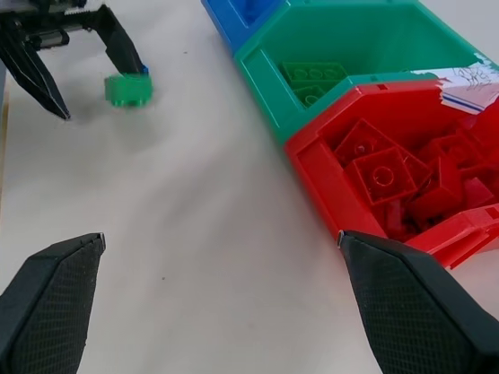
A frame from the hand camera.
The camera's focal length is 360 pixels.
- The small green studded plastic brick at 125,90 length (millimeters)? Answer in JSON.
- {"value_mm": 40}
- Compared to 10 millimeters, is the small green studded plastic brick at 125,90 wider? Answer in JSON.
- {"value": true}
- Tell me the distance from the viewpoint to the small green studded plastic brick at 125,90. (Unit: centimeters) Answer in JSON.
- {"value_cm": 29.6}
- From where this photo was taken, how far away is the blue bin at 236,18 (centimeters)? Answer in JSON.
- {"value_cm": 34.1}
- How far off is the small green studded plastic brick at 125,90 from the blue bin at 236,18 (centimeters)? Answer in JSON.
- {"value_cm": 13.6}
